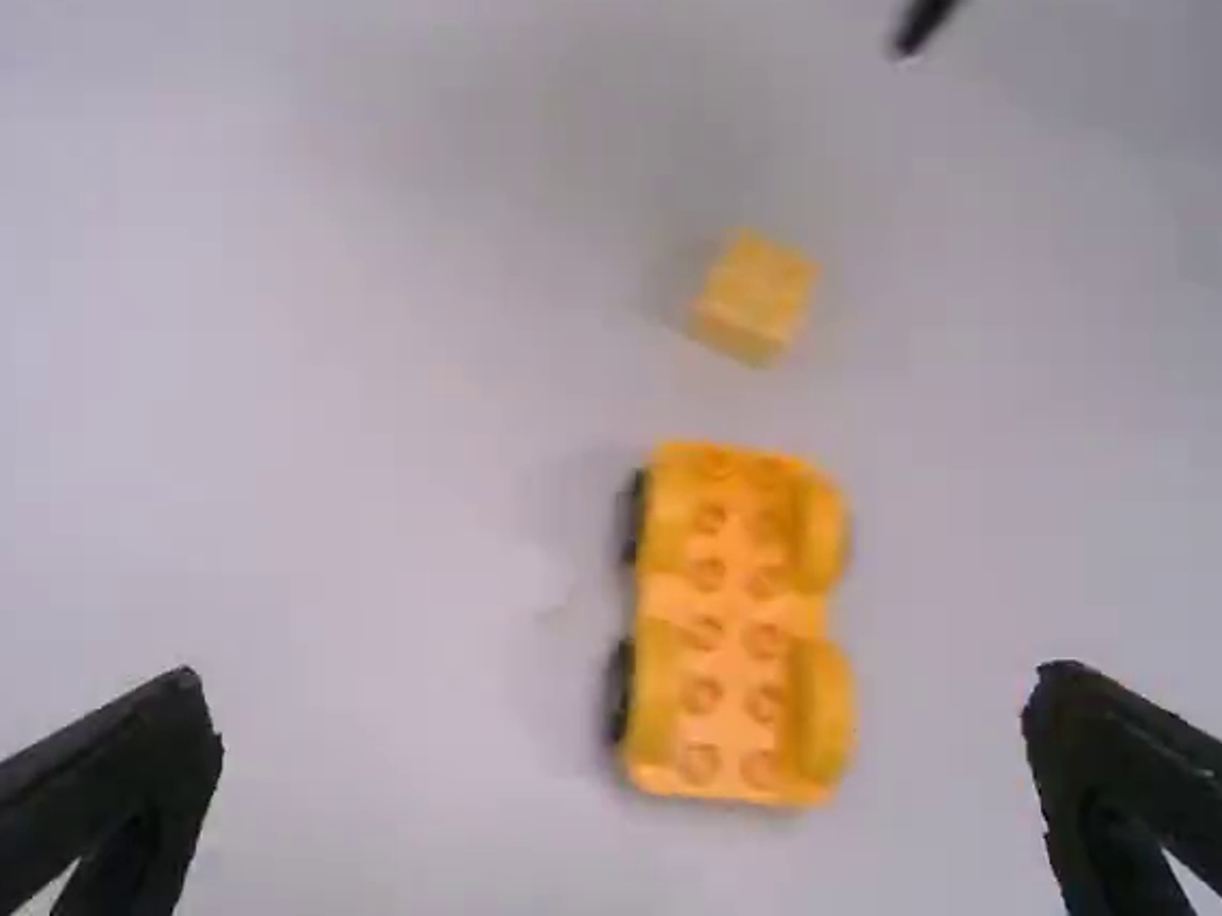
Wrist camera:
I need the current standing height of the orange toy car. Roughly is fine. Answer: 32 mm.
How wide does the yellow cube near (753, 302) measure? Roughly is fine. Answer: 33 mm.
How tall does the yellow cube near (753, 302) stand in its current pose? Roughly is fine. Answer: 19 mm.
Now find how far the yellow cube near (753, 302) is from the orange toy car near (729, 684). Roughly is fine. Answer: 124 mm.
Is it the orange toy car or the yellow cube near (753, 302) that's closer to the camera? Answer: The orange toy car.
